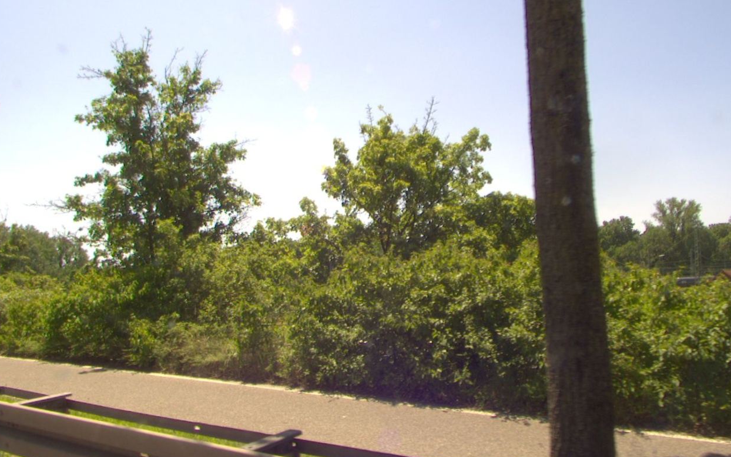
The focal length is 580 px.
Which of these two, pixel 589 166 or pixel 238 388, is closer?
pixel 589 166

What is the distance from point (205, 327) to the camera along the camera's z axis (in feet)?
28.7

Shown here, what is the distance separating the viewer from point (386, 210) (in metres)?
9.79

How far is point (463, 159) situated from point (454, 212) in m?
1.40

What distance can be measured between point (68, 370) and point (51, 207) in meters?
5.05

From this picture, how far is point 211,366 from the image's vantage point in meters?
8.03

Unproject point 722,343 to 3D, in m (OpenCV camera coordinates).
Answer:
(3.03, 0.94, 4.92)

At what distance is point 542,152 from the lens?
263 cm

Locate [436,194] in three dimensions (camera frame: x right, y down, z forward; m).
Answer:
(1.22, -0.53, 9.97)

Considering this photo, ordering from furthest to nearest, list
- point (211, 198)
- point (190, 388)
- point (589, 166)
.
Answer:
point (211, 198), point (190, 388), point (589, 166)

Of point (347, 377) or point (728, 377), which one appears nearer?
point (728, 377)

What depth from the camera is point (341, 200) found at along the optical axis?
1007 cm

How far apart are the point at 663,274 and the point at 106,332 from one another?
8282 mm

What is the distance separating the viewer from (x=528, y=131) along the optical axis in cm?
274

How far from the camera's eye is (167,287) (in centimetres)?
1021

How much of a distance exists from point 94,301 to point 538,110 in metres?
9.28

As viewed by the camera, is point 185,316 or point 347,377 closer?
point 347,377

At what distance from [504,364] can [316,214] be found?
5053 mm

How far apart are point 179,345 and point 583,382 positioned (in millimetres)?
5863

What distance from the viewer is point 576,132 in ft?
8.43

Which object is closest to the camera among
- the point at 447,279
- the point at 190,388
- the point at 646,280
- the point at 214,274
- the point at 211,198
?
the point at 646,280

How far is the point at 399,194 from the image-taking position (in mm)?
9261

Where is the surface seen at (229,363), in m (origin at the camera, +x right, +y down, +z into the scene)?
(-1.89, 1.78, 7.81)
